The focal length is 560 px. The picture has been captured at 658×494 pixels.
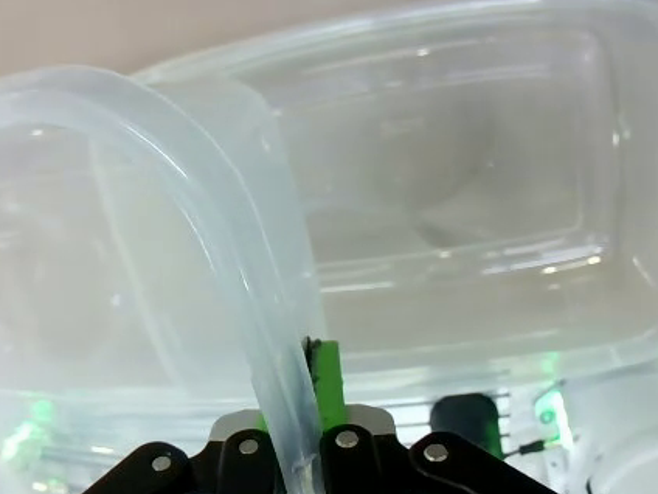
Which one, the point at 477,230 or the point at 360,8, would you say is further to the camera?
the point at 477,230

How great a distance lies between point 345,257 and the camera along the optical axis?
15.62 inches

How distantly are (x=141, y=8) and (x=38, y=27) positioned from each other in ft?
0.293

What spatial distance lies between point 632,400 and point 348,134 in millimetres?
364

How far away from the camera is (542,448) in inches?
21.61

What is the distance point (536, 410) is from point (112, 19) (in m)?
0.547

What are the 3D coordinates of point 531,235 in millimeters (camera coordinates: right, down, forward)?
(140, -8, 374)

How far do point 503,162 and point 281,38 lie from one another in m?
0.165

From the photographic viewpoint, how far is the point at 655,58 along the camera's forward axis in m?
0.315

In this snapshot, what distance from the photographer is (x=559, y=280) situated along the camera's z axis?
0.383 metres

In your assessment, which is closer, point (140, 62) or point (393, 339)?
point (140, 62)

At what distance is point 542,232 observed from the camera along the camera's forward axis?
0.371m

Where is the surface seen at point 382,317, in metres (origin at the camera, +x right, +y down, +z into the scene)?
(0.040, 0.052, 0.412)

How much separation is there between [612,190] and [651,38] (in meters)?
0.107

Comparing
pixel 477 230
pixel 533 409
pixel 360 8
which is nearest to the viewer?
pixel 360 8

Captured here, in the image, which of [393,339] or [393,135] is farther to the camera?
[393,339]

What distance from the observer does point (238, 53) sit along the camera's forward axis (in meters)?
0.351

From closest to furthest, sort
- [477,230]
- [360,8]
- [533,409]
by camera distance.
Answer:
1. [360,8]
2. [477,230]
3. [533,409]

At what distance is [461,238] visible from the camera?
1.250 ft

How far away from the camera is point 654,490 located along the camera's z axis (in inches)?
14.41

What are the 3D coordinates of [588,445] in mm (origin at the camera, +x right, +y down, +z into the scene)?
(244, 181, 464)

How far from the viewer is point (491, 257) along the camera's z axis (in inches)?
15.08

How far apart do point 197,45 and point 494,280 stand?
260 mm
